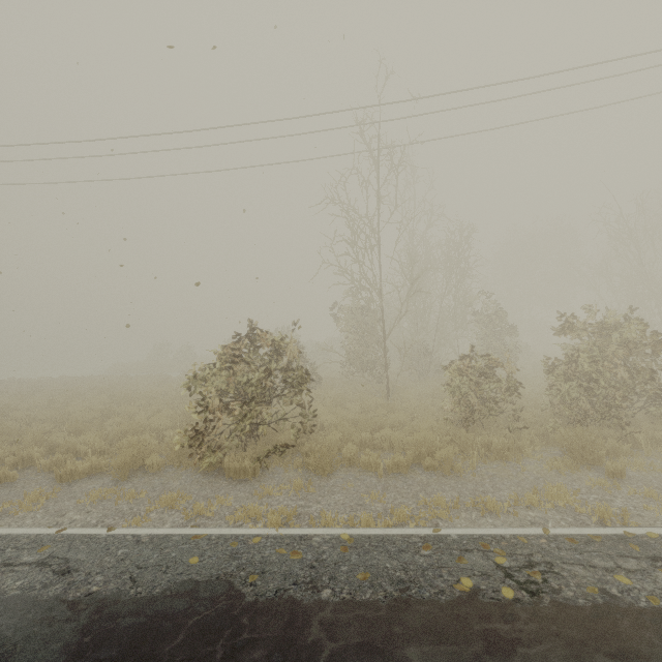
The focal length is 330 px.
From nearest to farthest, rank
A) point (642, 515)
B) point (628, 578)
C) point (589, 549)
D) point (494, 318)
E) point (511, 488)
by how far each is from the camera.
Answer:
point (628, 578) → point (589, 549) → point (642, 515) → point (511, 488) → point (494, 318)

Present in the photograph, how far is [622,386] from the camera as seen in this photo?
27.9 feet

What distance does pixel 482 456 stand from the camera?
24.3ft

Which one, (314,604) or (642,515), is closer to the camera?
(314,604)

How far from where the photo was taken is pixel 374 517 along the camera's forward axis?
5219 millimetres

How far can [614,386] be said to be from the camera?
8.13 metres

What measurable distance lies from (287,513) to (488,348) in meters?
14.2

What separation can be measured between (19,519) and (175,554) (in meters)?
3.53

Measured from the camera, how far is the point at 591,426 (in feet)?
26.5

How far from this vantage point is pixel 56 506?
6066mm

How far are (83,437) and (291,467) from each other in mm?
6492

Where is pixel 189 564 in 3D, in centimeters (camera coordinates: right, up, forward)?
(-173, -286, 406)

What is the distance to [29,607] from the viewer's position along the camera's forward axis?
3.46m

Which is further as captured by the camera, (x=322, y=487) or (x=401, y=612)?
(x=322, y=487)

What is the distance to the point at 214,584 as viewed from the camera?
368cm

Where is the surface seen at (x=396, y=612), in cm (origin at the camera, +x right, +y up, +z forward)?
(64, -273, 320)

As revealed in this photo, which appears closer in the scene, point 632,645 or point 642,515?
point 632,645

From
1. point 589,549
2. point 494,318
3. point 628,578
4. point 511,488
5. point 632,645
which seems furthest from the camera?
point 494,318

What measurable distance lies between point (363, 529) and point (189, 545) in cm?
238

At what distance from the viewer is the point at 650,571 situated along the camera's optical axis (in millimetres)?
3619

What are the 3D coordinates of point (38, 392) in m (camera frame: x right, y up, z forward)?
(-16.75, -3.53, 18.97)

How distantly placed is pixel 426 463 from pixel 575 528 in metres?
2.70

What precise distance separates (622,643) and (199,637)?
3.66 m
